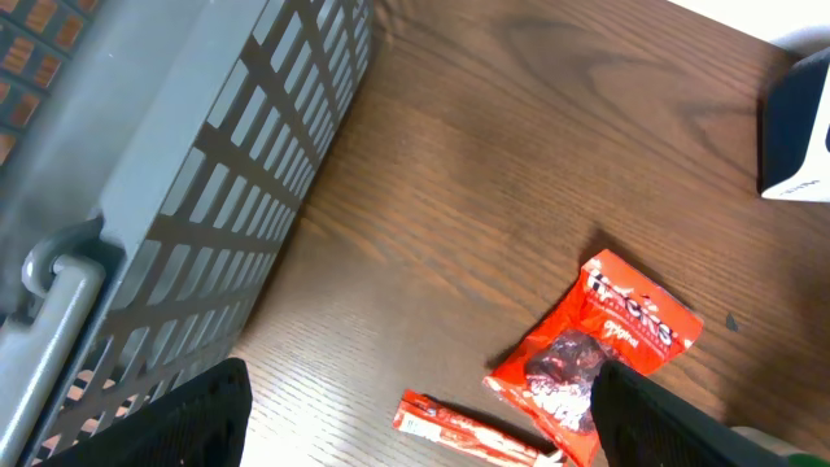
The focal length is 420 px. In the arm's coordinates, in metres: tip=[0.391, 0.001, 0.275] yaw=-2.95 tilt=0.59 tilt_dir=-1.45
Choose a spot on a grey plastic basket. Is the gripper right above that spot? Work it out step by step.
Grey plastic basket: pixel (165, 157)
Spot straight below the gripper: (401, 314)
Offset right in the picture ≈ -0.070 m
Offset up in the picture ≈ 0.057 m
Picture right, in the arm's axes = (cos(yaw), sin(yaw)) = (cos(-2.95), sin(-2.95)) = (-0.982, -0.190)
Picture up, in the arm's axes = (-sin(yaw), cos(yaw)) = (0.190, -0.982)
Move = offset right × picture right + offset up × picture up = -0.070 × (-0.982, -0.190) + 0.057 × (0.190, -0.982) = (0.080, -0.043) m
New position = tip + move = (0.391, 0.001) + (0.080, -0.043) = (0.471, -0.042) m
Distance to move = √(0.080² + (-0.043)²) = 0.091 m
Lined up (within 0.02 m)? 0.091 ≥ 0.02, so no
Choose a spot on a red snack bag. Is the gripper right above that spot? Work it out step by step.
Red snack bag: pixel (617, 319)
Spot straight below the gripper: (401, 314)
Offset right in the picture ≈ 0.178 m
Offset up in the picture ≈ -0.001 m
Picture right, in the arm's axes = (cos(yaw), sin(yaw)) = (cos(-2.95), sin(-2.95)) = (-0.982, -0.190)
Picture up, in the arm's axes = (-sin(yaw), cos(yaw)) = (0.190, -0.982)
Move = offset right × picture right + offset up × picture up = 0.178 × (-0.982, -0.190) + (-0.001) × (0.190, -0.982) = (-0.175, -0.033) m
New position = tip + move = (0.391, 0.001) + (-0.175, -0.033) = (0.216, -0.032) m
Distance to move = √((-0.175)² + (-0.033)²) = 0.178 m
Lined up (within 0.02 m)? 0.178 ≥ 0.02, so no
